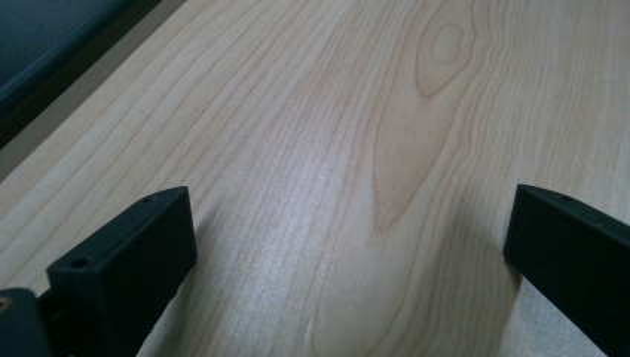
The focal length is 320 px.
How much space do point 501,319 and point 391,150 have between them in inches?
2.95

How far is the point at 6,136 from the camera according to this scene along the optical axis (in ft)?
0.468

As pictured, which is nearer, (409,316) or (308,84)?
(409,316)

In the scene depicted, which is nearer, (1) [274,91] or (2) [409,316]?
(2) [409,316]

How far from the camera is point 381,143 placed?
0.471 feet

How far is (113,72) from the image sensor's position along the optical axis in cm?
16.1

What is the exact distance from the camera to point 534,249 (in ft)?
0.285

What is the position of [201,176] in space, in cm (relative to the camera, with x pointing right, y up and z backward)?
(-4.8, 0.1, -13.5)

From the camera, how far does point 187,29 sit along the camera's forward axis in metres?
0.176

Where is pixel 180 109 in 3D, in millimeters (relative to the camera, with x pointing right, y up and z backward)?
(-63, 33, -151)

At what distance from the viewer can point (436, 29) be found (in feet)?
0.587

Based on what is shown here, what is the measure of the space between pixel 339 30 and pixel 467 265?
0.134m

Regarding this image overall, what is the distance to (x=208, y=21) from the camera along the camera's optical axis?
0.179m

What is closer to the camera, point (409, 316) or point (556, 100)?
point (409, 316)

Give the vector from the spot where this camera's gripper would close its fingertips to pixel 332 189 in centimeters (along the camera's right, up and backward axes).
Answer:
(-0.3, 0.3, -2.0)

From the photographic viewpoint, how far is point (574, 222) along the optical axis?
0.241 feet

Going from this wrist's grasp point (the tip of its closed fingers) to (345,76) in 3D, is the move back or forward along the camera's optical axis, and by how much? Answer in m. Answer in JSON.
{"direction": "forward", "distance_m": 0.048}

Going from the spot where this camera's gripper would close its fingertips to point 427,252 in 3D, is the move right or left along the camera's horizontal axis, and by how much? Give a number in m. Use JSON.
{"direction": "right", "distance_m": 0.033}

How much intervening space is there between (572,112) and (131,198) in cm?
19.8

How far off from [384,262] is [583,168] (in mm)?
99

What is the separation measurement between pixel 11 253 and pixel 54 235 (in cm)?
1.8

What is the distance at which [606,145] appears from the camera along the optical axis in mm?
145

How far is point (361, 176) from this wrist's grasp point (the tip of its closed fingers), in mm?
26

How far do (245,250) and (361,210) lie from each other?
48mm

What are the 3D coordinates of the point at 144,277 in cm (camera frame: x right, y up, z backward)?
(-3.5, -2.0, -6.7)
